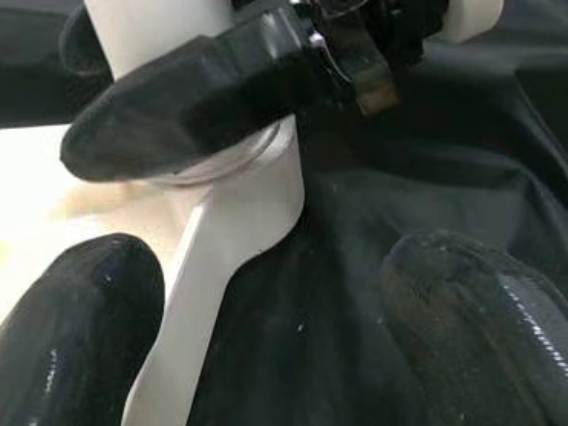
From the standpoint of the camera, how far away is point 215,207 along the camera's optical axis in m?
0.178

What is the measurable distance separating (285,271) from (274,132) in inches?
2.01

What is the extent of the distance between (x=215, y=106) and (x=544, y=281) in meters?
0.081

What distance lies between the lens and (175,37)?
0.493 ft

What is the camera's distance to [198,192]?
178 mm

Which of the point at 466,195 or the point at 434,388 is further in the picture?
the point at 466,195

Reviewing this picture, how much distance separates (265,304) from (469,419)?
0.431 ft

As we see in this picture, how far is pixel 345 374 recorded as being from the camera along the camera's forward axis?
0.588 feet

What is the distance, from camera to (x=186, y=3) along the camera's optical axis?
14.8 centimetres

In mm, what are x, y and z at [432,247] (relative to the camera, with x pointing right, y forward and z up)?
(20, 85, -5)

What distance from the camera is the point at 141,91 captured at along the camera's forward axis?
0.460 ft

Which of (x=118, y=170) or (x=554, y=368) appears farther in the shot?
(x=118, y=170)

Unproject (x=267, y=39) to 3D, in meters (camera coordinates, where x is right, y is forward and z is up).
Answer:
(-0.004, 0.135, 0.038)

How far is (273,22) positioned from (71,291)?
0.084m

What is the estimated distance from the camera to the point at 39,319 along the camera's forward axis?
0.067 meters

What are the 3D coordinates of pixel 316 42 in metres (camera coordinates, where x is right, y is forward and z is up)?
(0.007, 0.136, 0.037)

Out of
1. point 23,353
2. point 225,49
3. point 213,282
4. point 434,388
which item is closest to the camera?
point 23,353

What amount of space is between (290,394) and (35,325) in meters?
0.122

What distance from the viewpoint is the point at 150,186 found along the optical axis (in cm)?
21.5

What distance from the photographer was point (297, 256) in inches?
8.49

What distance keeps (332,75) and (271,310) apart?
87 millimetres

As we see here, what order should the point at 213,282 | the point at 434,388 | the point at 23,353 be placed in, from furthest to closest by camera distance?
the point at 213,282 → the point at 434,388 → the point at 23,353
